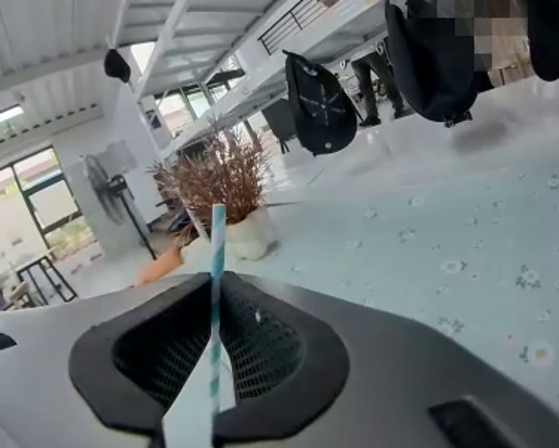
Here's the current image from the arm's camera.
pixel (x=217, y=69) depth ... 126.1 cm
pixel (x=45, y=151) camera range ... 242.3 cm
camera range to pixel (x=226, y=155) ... 35.2 cm
